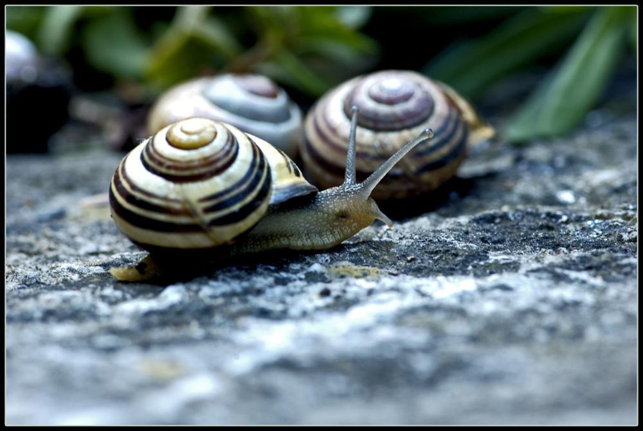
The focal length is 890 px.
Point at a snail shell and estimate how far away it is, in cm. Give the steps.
Pixel: (200, 187)
Edge pixels: (111, 204), (296, 167)
Size in pixels = sqrt((296 - 111)^2 + (204 - 167)^2) = 189 px
Physical size ≈ 2.1 cm
Distance = focal length * physical size / size in pixels = 890 * 2.1 / 189 = 9.9 cm
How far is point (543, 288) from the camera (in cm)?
9.2
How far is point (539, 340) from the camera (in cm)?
8.4
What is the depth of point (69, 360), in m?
0.084
